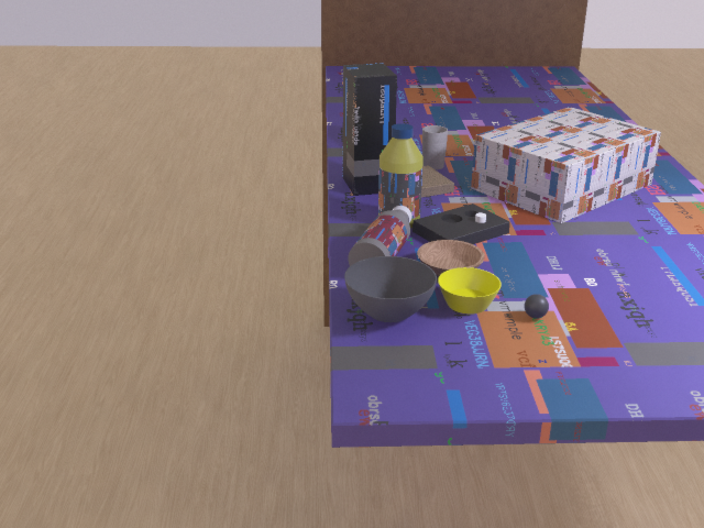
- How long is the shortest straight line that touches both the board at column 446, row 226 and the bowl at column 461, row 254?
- 0.9 cm
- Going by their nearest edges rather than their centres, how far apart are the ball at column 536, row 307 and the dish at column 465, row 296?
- 3.3 cm
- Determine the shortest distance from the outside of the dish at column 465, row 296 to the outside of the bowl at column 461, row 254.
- 1.0 cm
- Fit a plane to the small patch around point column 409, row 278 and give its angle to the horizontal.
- 59 deg
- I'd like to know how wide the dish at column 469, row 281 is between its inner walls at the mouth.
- 7.3 cm
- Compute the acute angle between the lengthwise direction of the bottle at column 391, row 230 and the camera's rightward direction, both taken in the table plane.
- 71 deg
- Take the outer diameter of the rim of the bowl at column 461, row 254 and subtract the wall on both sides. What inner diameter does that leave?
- 7.8 cm
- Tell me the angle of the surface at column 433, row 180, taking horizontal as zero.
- 2 deg
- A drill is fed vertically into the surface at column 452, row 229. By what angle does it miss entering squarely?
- 0 deg
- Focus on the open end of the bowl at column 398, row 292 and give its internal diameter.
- 10.4 cm
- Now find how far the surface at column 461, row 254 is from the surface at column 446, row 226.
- 7.4 cm
